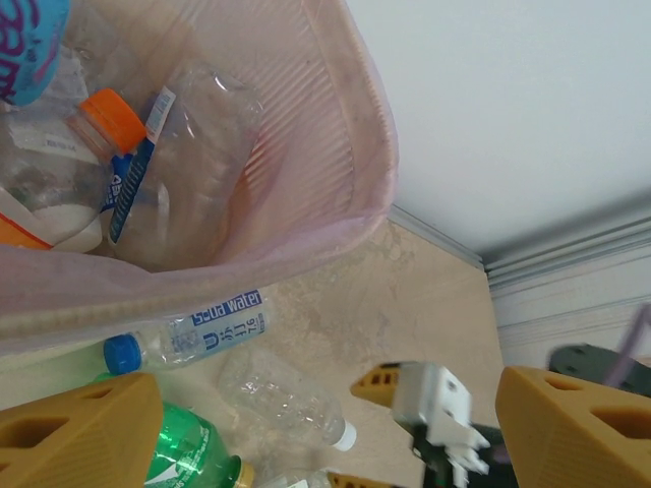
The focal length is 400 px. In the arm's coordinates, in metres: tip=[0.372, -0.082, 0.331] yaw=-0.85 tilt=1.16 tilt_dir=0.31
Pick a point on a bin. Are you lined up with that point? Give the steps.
Bin: pixel (357, 132)
Where the gripper would land if lowered straight down: (43, 446)
Offset right in the image ≈ 0.040 m
Offset up in the image ≈ 0.129 m
Image right, in the arm's axes = (cos(yaw), sin(yaw)) = (cos(-0.85), sin(-0.85)) = (0.660, -0.751)
Image up, in the arm's axes = (-sin(yaw), cos(yaw)) = (0.751, 0.660)
Move = offset right × image right + offset up × image up = 0.040 × (0.660, -0.751) + 0.129 × (0.751, 0.660) = (0.123, 0.055) m
Target = tip + move = (0.372, -0.082) + (0.123, 0.055) = (0.495, -0.027) m
Distance to move = √(0.123² + 0.055²) = 0.135 m
Lined up (within 0.02 m)? 0.135 ≥ 0.02, so no
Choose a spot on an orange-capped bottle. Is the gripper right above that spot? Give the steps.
Orange-capped bottle: pixel (107, 117)
Where the gripper would land if lowered straight down: (43, 446)
Offset right in the image ≈ -0.056 m (measured parallel to the ground, though from here the point appears right of the landing spot)
Offset up in the image ≈ 0.138 m
Image right, in the arm's axes = (cos(yaw), sin(yaw)) = (cos(-0.85), sin(-0.85)) = (0.660, -0.751)
Image up, in the arm's axes = (-sin(yaw), cos(yaw)) = (0.751, 0.660)
Move = offset right × image right + offset up × image up = -0.056 × (0.660, -0.751) + 0.138 × (0.751, 0.660) = (0.067, 0.133) m
Target = tip + move = (0.372, -0.082) + (0.067, 0.133) = (0.439, 0.051) m
Distance to move = √(0.067² + 0.133²) = 0.149 m
Lined up (within 0.02 m)? 0.149 ≥ 0.02, so no
